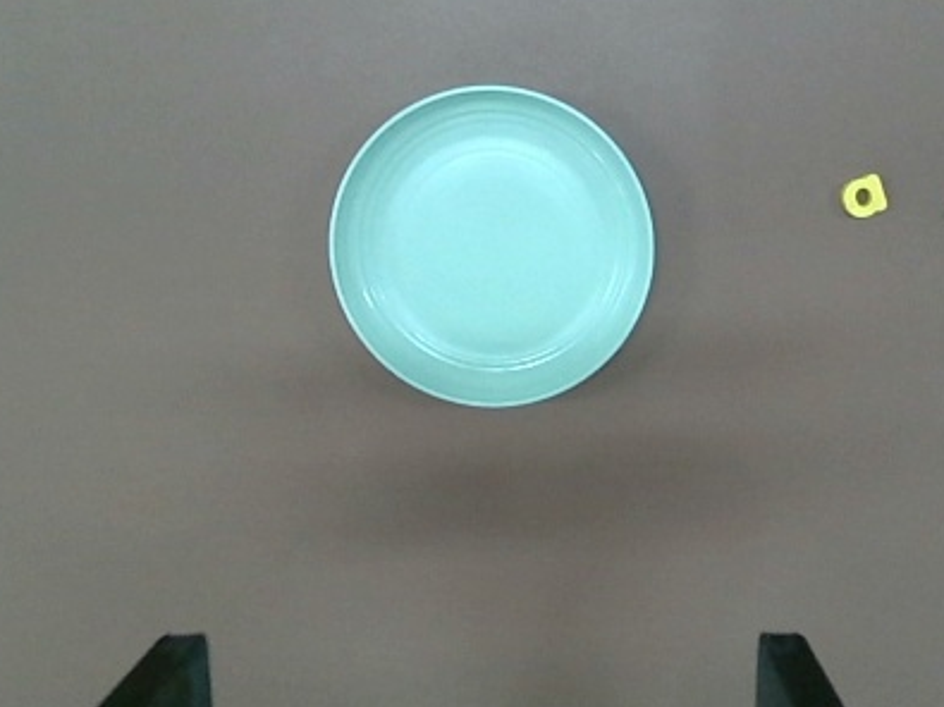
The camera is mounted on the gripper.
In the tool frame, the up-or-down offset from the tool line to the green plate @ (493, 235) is 2.7 inches up.
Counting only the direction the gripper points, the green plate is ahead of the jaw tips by 16.9 inches.
